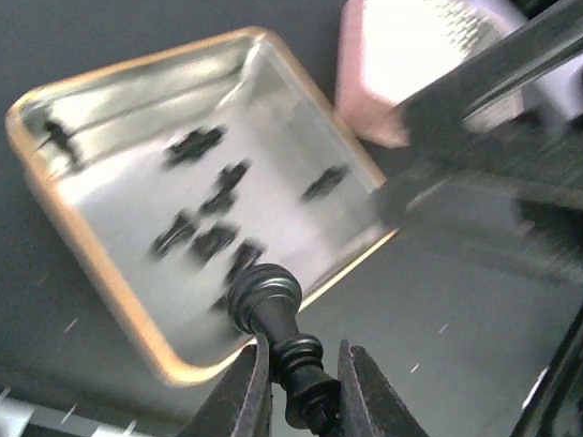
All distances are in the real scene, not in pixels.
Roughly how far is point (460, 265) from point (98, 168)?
298 mm

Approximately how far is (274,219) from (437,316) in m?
0.154

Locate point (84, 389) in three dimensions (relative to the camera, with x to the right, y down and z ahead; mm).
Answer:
(-115, 95, 234)

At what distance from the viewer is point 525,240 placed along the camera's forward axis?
14.0 centimetres

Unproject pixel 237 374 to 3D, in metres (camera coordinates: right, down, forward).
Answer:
(-0.009, 0.027, 0.074)

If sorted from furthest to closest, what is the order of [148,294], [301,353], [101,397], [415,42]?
[415,42], [148,294], [101,397], [301,353]

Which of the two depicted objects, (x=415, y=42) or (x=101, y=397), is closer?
(x=101, y=397)

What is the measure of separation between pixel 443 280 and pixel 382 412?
0.313 meters

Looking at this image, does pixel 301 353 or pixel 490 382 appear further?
pixel 490 382

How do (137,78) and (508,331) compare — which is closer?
(137,78)

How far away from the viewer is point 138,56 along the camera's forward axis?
0.329 metres

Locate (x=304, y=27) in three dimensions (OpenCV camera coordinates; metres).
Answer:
(0.013, -0.186, 0.409)

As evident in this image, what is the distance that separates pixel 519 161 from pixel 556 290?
1.256 ft

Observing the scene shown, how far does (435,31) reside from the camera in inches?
17.91

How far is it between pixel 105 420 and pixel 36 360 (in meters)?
0.052

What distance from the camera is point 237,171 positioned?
31.3 centimetres

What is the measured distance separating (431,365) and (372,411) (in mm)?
285

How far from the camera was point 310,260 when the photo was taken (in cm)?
31.0

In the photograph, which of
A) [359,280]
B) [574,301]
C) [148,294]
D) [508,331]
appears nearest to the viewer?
[148,294]

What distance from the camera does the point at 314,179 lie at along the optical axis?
1.112 ft

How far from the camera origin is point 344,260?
320mm

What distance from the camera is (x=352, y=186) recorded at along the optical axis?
31.9cm

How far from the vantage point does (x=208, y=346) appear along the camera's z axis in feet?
0.859
